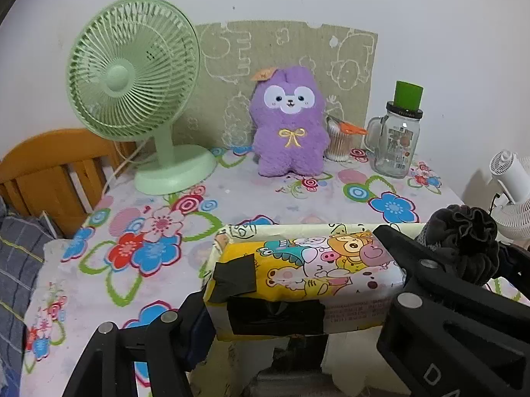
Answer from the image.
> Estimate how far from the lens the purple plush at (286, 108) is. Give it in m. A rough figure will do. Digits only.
0.38
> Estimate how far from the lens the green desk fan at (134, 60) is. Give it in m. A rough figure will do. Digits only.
0.19
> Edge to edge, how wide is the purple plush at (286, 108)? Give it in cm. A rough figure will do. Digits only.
12
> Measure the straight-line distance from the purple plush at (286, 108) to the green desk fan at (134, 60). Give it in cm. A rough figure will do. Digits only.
26
